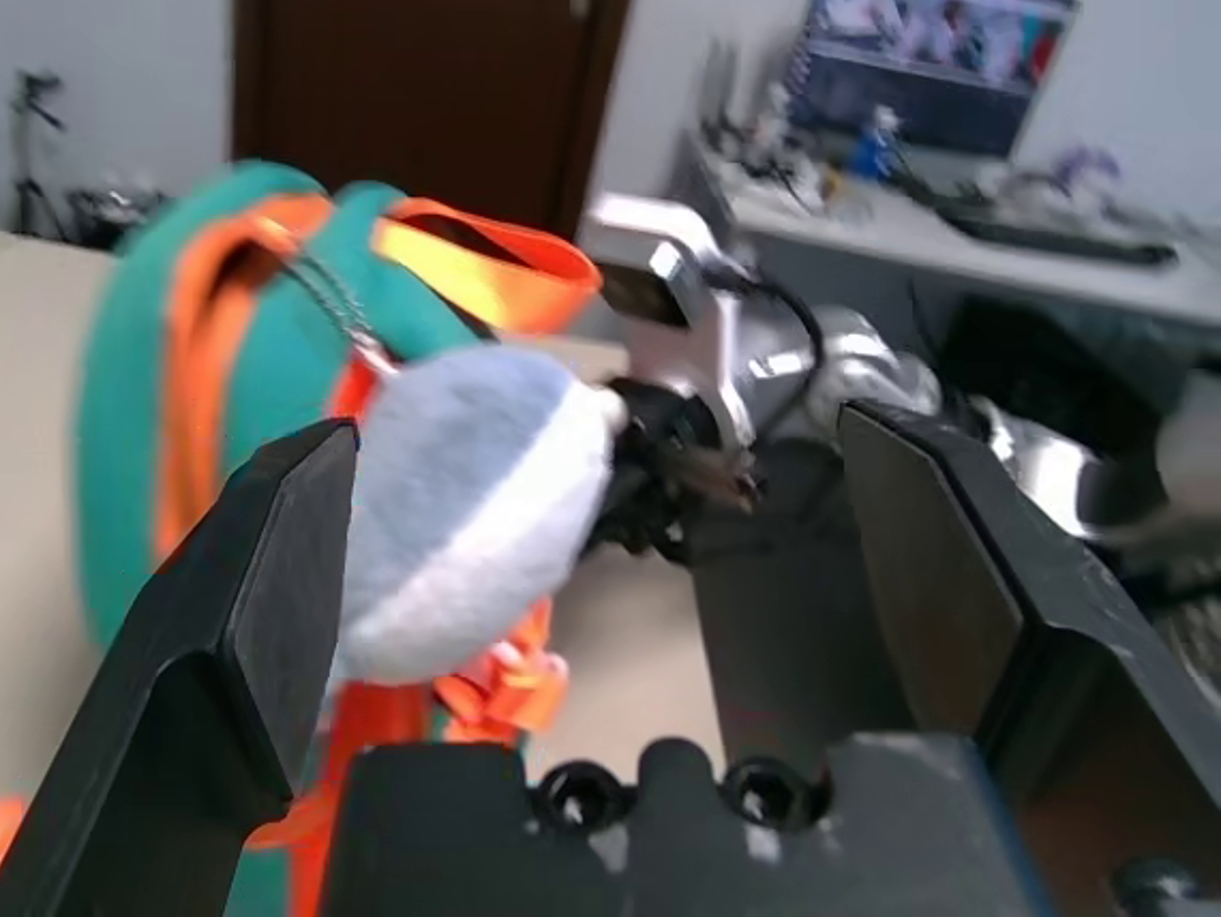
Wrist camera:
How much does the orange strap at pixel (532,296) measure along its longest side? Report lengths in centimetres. About 7.2cm
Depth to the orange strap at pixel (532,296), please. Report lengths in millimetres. About 276mm
